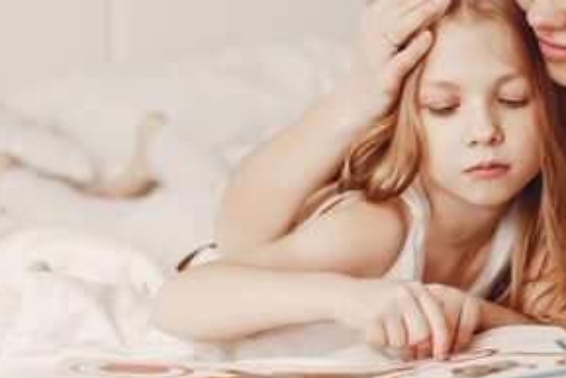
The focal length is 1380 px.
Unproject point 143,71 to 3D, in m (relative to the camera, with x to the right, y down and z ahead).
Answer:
(-0.28, -0.24, 2.78)

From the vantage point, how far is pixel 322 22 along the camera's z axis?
128 inches

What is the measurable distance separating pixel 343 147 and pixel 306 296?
0.96 ft

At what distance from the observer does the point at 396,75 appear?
145 cm

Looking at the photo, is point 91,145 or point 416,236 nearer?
point 416,236

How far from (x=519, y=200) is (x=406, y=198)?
16 centimetres

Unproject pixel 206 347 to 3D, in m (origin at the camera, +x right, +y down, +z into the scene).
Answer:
(-0.08, 0.16, 1.37)

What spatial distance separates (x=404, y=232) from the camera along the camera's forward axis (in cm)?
148

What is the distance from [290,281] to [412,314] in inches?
5.7

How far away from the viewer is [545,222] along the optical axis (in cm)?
152

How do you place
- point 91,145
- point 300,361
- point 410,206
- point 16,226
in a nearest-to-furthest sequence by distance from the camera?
point 300,361 < point 410,206 < point 16,226 < point 91,145

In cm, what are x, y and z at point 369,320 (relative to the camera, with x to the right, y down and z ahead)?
(8, 12, 122)

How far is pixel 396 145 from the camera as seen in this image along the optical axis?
1.47 m

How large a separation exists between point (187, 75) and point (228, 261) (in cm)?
137

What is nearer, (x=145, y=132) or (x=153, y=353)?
(x=153, y=353)

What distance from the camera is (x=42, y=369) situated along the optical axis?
127 cm

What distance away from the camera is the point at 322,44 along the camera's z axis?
9.42 ft

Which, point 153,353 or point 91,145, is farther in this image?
point 91,145

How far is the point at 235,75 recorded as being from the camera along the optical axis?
2.77 metres

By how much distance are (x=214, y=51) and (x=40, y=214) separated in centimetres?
81

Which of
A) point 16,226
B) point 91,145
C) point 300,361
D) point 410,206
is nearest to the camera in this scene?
point 300,361

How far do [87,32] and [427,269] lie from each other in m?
1.59

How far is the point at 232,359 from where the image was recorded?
138cm
